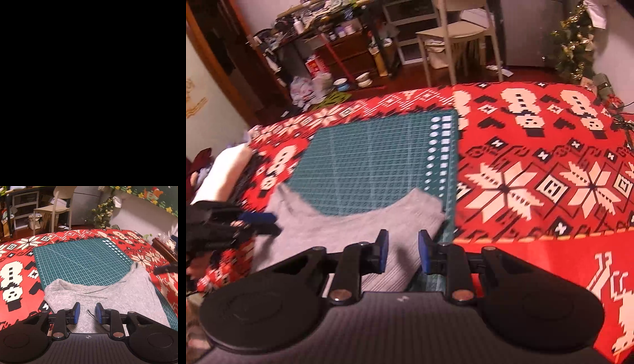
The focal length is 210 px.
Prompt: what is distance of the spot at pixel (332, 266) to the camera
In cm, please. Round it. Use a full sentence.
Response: Relative to the camera, the spot at pixel (332, 266) sits at a depth of 8 centimetres.

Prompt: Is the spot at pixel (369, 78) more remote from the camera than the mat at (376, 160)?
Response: yes

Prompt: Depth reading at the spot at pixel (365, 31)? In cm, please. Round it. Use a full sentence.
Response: The spot at pixel (365, 31) lies at roughly 141 centimetres from the camera.

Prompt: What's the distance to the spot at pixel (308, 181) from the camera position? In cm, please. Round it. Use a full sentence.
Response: The distance from the camera to the spot at pixel (308, 181) is 33 centimetres.

